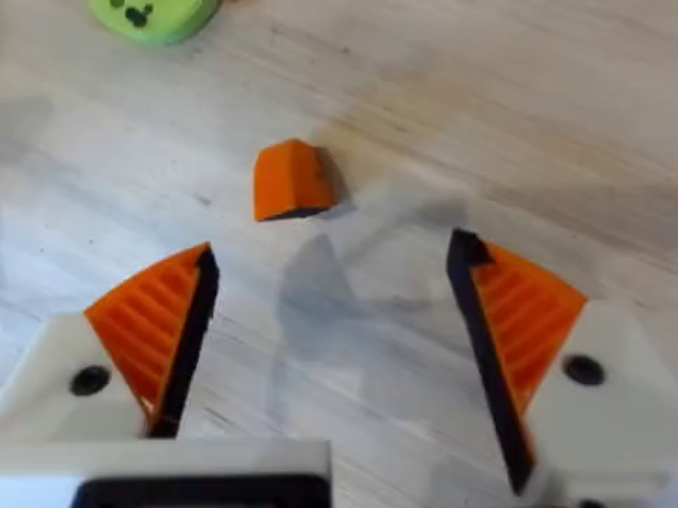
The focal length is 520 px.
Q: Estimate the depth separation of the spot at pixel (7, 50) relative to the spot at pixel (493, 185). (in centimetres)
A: 5
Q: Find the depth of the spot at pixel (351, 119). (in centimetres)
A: 30
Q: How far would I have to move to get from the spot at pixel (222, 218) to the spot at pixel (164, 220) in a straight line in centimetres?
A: 4
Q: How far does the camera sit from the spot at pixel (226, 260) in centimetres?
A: 32
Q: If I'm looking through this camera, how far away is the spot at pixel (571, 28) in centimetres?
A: 28
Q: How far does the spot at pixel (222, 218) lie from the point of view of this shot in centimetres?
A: 32
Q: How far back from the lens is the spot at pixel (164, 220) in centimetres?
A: 32
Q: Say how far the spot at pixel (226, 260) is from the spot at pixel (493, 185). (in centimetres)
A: 16
